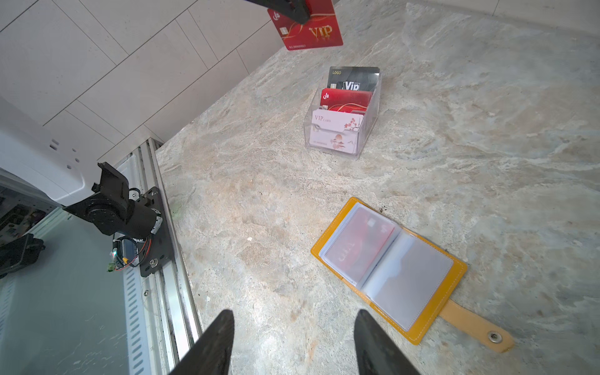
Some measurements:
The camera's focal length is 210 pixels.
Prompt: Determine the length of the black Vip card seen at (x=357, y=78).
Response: about 8.5 cm

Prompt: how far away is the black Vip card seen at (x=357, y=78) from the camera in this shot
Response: about 35.2 cm

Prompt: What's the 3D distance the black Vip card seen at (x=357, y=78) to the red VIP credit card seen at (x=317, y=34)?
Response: about 13.0 cm

